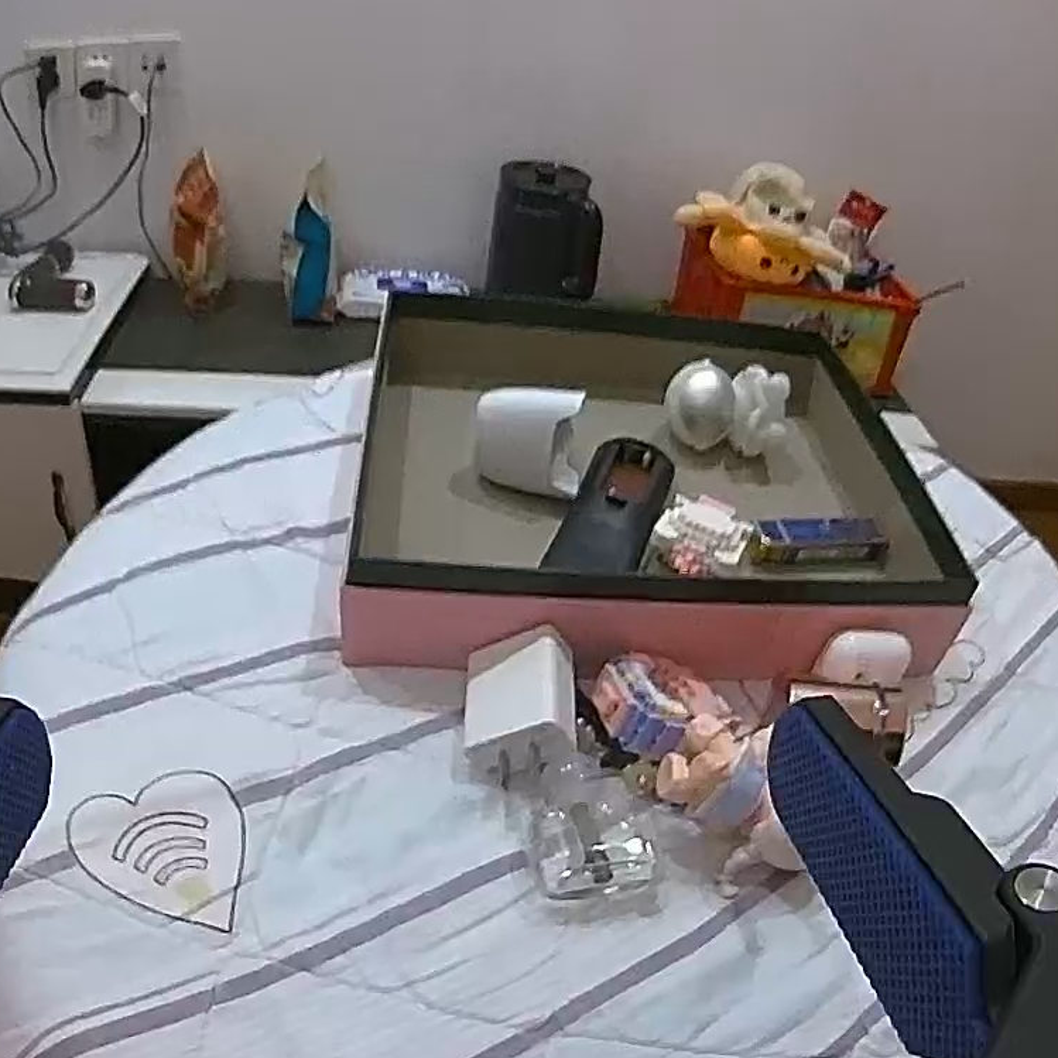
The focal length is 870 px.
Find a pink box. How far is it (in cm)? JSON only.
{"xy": [647, 630], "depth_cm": 33.6}
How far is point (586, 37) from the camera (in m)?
1.124
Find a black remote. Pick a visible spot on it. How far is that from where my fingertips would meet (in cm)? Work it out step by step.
Where the fingertips would meet: pixel (399, 680), depth ≈ 13.1 cm
Black remote: pixel (605, 507), depth ≈ 41.7 cm
Forward = object depth − fingertip depth = 41.7 − 13.1 = 28.6 cm
Right of the fingertips ≈ 10.0 cm
Down from the fingertips ≈ -0.8 cm
Distance = √(forward² + right² + down²) = √(28.6² + 10.0² + (-0.8)²) = 30.3 cm
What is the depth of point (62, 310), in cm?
114.9
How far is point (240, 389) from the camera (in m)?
1.088
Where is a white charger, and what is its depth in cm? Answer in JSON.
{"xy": [513, 705], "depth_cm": 30.9}
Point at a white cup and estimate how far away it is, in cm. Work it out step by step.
Position in the image: (524, 440)
Edge pixels: (522, 494), (529, 387)
Size in pixels = √((529 − 522)² + (494 − 387)²) = 107 px
True size ≈ 5.4 cm
Depth = focal length × true size / size in pixels = 870 × 5.4 / 107 = 43.9 cm
